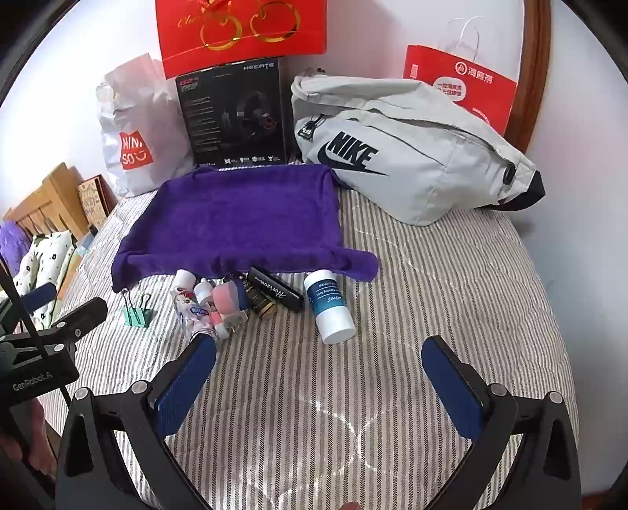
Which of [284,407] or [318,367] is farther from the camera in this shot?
[318,367]

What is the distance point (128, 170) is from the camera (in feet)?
1.20

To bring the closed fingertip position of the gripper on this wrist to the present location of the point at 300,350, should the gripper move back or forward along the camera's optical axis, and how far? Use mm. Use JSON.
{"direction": "forward", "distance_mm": 115}

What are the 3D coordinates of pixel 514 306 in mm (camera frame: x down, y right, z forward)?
(58, 288, 267)

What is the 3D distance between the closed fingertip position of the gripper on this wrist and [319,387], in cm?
12.2

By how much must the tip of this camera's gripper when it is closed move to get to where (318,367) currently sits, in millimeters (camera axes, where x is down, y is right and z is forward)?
(66, -2, 103)

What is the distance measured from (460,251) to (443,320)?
13.2 cm

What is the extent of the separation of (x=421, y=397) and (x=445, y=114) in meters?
0.34

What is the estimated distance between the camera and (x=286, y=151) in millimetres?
460

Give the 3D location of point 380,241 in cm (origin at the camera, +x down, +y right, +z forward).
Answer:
(-3.7, 8.8, 34.0)

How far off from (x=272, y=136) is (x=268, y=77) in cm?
12.8

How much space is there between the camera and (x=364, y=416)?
199 mm

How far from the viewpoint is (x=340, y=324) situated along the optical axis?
22.8cm

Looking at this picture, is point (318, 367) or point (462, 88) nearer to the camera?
point (318, 367)

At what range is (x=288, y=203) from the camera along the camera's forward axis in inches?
15.12

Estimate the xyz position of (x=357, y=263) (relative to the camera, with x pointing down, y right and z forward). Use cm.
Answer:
(-0.4, 4.5, 28.0)

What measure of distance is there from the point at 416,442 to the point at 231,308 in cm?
23.4

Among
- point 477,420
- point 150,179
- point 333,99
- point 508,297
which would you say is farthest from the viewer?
point 150,179

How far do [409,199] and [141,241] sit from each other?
43.1 cm

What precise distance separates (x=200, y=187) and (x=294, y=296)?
1.018 ft

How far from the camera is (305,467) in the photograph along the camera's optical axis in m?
0.17

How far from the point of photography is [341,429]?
19.2cm

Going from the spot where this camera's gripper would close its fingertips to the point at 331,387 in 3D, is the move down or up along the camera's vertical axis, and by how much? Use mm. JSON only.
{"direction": "down", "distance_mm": 83}

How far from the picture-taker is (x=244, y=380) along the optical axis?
22.1 centimetres

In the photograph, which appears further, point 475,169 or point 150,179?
point 150,179

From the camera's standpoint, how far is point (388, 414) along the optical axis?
19.9cm

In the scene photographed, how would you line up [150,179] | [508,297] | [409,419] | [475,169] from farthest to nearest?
[150,179] > [508,297] > [475,169] > [409,419]
